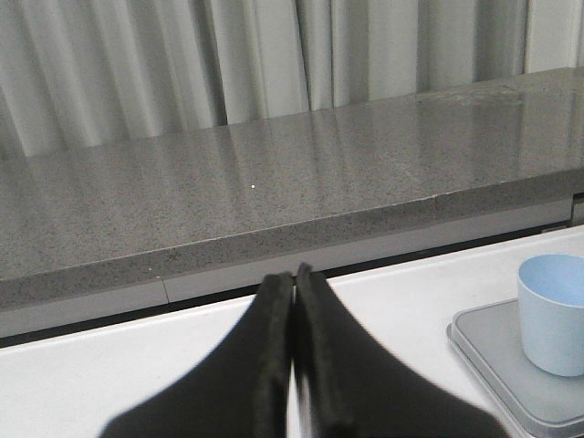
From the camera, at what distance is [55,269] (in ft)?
1.801

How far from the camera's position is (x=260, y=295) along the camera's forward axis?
10.4 centimetres

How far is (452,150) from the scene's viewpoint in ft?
2.468

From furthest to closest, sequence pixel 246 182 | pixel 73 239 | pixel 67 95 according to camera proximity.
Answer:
pixel 67 95 > pixel 246 182 > pixel 73 239

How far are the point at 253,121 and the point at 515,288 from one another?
77.2 centimetres

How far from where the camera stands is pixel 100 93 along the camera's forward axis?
3.553 ft

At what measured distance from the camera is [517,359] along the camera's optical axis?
0.405 metres

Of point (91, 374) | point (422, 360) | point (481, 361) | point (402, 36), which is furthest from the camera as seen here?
point (402, 36)

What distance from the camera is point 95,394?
1.575 feet

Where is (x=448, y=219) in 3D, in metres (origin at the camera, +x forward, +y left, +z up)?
(0.619, -0.215, -0.029)

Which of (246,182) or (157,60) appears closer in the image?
(246,182)

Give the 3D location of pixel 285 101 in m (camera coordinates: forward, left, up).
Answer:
(1.161, 0.020, 0.252)

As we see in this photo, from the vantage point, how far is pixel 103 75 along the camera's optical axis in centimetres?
107.8

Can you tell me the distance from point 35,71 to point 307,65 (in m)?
0.646

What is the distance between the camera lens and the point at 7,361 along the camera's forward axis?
21.50 inches

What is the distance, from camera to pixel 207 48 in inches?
43.31

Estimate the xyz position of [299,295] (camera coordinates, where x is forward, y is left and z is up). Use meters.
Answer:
(0.107, -0.002, -0.023)

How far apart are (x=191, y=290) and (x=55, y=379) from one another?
7.04 inches

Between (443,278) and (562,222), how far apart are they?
229 mm

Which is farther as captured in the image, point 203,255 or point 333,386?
point 203,255

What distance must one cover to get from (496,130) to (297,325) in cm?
81.8

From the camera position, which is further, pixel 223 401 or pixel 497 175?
pixel 497 175

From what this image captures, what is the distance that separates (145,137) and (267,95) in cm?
32.9
